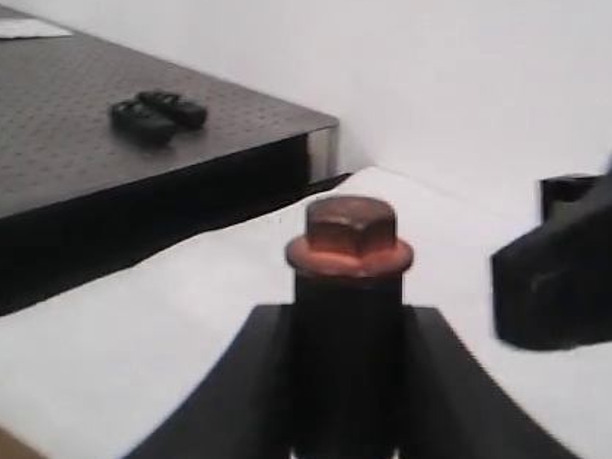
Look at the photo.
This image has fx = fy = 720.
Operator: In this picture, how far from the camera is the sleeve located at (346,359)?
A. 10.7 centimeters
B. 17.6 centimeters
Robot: A
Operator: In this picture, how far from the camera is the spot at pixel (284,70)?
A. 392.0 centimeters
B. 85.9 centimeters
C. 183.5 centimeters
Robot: B
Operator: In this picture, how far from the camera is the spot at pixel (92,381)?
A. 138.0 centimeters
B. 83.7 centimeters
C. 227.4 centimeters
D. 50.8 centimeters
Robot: D
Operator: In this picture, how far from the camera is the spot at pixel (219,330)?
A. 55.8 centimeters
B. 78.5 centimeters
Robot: A
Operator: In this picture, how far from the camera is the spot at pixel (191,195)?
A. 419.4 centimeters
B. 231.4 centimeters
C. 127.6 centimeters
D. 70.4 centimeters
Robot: D
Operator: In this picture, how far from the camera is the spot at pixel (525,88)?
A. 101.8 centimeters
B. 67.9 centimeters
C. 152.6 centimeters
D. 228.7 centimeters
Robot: B
